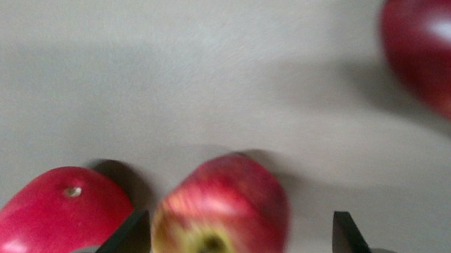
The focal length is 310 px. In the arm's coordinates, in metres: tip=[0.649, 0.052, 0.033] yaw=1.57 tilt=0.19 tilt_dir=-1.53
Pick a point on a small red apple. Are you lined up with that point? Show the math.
Small red apple: at (219, 226)
Spot straight below the gripper: (241, 228)
Error right in the picture ~ -0.003 m
Error up in the picture ~ 0.013 m
Picture right, in the arm's axes = (cos(yaw), sin(yaw)) = (cos(1.57), sin(1.57)) = (0.001, 1.000)
Picture up, in the arm's axes = (-sin(yaw), cos(yaw)) = (-1.000, 0.001)
Move = error right * picture right + error up * picture up = -0.003 * (0.001, 1.000) + 0.013 * (-1.000, 0.001) = (-0.013, -0.003) m
New position = tip + move = (0.649, 0.052) + (-0.013, -0.003) = (0.636, 0.049) m
Length of the move = sqrt((-0.013)**2 + (-0.003)**2) = 0.013 m
Lined up (within 0.02 m)? 0.013 < 0.02, so yes
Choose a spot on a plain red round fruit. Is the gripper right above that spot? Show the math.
Plain red round fruit: at (56, 209)
Spot straight below the gripper: (241, 228)
Error right in the picture ~ -0.094 m
Error up in the picture ~ 0.012 m
Picture right, in the arm's axes = (cos(yaw), sin(yaw)) = (cos(1.57), sin(1.57)) = (0.001, 1.000)
Picture up, in the arm's axes = (-sin(yaw), cos(yaw)) = (-1.000, 0.001)
Move = error right * picture right + error up * picture up = -0.094 * (0.001, 1.000) + 0.012 * (-1.000, 0.001) = (-0.012, -0.094) m
New position = tip + move = (0.649, 0.052) + (-0.012, -0.094) = (0.637, -0.042) m
Length of the move = sqrt((-0.012)**2 + (-0.094)**2) = 0.095 m
Lined up (within 0.02 m)? 0.095 >= 0.02, so no
